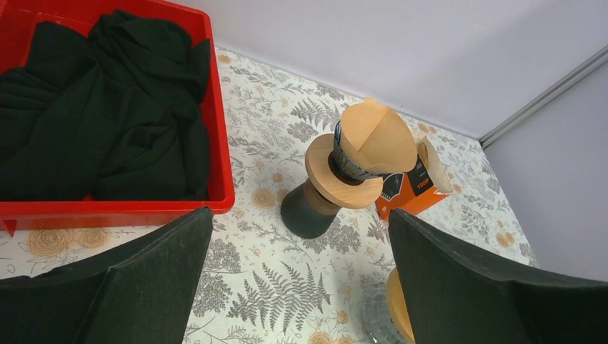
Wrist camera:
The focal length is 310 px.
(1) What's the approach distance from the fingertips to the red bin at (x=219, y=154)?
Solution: Close to 8.6 in.
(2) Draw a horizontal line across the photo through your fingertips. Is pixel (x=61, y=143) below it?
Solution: No.
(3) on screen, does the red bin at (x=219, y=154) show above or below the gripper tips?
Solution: The red bin at (x=219, y=154) appears above the gripper tips in the picture.
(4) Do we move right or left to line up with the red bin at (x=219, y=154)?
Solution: Left, no doubt.
